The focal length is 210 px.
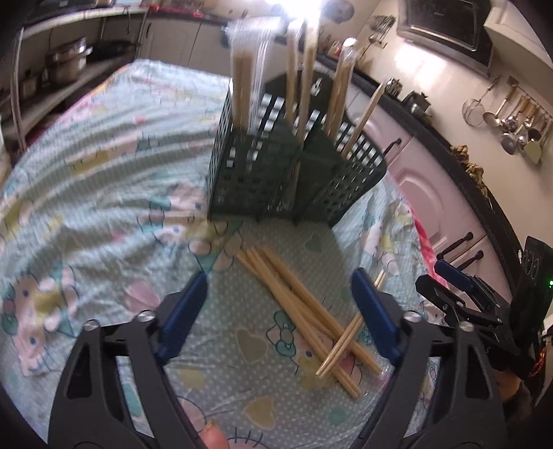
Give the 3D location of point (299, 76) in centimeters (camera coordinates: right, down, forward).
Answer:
(2.3, -14.1, 17.4)

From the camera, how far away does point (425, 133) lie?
0.476 meters

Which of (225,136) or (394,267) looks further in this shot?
(394,267)

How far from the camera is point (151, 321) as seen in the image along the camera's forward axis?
2.60 inches

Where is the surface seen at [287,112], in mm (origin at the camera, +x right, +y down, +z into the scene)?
(11, -105, 189)

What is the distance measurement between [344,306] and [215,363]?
0.476ft

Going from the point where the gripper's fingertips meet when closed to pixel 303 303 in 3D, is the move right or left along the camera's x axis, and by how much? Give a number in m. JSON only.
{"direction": "right", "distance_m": 0.027}

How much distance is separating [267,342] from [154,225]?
0.146m

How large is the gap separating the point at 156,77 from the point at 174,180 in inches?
14.53

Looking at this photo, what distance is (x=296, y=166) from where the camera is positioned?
183 mm

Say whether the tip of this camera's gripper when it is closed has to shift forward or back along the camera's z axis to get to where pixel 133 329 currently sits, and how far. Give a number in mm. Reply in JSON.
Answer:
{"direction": "back", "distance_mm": 71}

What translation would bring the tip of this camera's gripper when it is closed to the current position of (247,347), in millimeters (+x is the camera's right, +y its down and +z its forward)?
(-22, 68, 18)

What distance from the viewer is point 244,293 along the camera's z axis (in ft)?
0.583

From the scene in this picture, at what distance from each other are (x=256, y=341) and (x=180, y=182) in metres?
0.181

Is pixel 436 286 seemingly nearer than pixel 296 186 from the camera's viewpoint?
Yes

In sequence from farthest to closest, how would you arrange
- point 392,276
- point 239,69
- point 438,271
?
point 392,276, point 438,271, point 239,69

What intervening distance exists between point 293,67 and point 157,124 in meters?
0.222

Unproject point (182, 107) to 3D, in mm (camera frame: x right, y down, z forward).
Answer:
(-168, -201, 317)

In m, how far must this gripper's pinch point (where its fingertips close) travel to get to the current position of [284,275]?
0.073

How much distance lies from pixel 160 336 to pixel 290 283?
0.488 feet

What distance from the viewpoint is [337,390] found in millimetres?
146

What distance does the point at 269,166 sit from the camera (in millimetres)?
177

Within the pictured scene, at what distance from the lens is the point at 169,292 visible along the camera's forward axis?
149 millimetres

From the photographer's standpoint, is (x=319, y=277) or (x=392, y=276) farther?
(x=392, y=276)

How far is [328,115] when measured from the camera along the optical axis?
200mm

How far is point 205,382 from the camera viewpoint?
0.383 ft

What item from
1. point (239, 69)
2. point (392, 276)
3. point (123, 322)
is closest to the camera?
point (239, 69)
